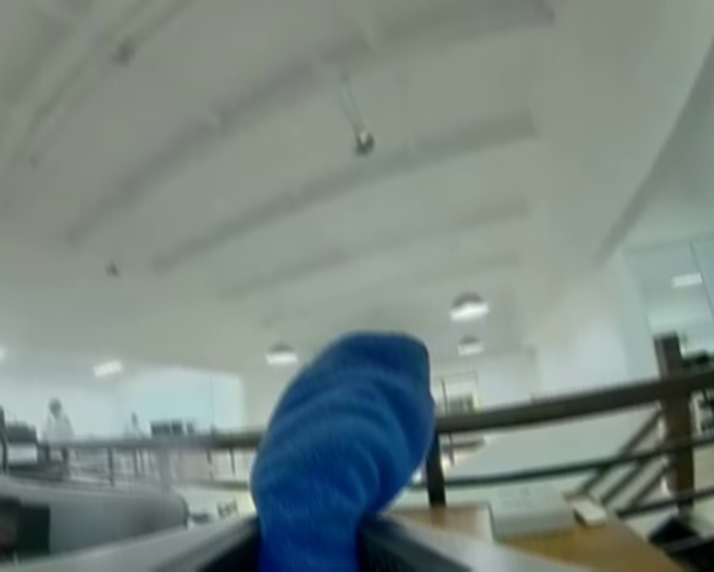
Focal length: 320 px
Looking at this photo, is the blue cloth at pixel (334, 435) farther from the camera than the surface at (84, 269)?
no
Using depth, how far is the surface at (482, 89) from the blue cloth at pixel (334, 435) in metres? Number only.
3.56
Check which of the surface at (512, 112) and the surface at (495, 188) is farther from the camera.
surface at (495, 188)
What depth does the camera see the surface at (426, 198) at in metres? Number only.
4.18
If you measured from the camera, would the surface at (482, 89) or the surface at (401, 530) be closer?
surface at (401, 530)
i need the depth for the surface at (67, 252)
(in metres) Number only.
3.34
